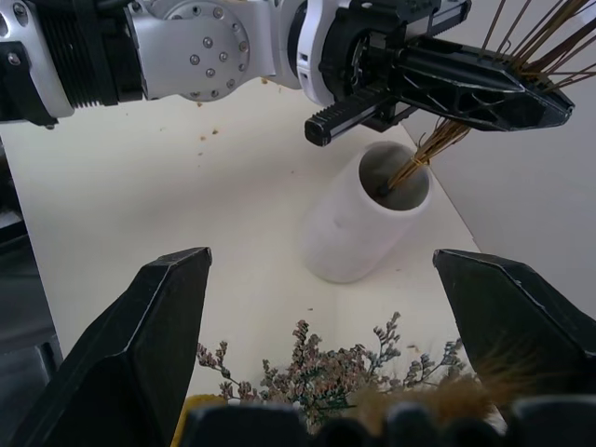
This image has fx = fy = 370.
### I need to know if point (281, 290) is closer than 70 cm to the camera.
yes

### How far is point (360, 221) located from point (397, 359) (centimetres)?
approx. 15.4 cm

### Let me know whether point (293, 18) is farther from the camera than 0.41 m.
no

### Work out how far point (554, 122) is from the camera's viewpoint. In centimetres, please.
approx. 13.3 cm

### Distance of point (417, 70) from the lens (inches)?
approx. 6.1 in

